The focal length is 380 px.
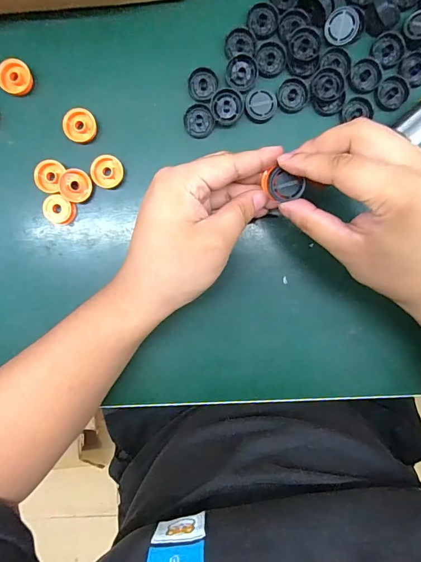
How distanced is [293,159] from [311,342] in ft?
0.529

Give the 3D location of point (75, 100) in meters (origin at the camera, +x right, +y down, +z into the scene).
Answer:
(-0.112, -0.149, 0.311)

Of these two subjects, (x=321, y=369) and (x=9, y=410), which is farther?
(x=321, y=369)

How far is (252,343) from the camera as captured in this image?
1.072ft

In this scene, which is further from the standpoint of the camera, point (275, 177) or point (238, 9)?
point (238, 9)

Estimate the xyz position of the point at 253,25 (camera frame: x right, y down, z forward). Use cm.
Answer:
(3.4, -20.5, 30.3)

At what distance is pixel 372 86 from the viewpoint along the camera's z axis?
30.6 cm

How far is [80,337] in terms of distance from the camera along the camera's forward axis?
0.247 m

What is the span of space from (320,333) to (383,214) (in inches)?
5.56

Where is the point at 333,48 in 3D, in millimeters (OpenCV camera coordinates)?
(98, -185, 299)

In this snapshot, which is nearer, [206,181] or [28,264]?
[206,181]

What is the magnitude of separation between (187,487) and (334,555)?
0.439 ft

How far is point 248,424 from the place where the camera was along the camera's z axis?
385 mm

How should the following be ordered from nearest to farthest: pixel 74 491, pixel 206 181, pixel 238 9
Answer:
pixel 206 181 < pixel 238 9 < pixel 74 491

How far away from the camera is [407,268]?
0.222 metres

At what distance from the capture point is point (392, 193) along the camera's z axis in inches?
8.00

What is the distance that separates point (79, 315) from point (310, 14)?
0.289m

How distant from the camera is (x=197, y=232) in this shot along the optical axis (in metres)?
0.231

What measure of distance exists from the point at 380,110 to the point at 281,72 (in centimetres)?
8.8

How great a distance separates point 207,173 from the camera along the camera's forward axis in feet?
0.773

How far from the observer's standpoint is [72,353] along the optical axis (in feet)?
0.813

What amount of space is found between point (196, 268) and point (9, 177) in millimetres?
193

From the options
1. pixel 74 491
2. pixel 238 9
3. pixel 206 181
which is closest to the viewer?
pixel 206 181
